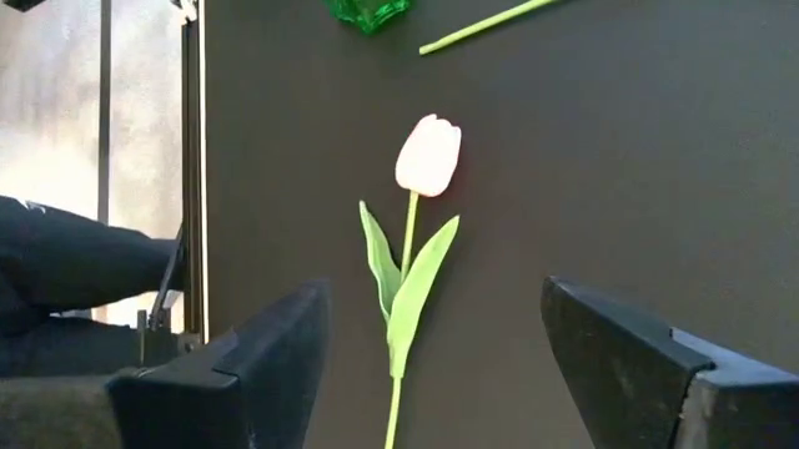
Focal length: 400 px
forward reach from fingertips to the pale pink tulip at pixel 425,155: 14 centimetres
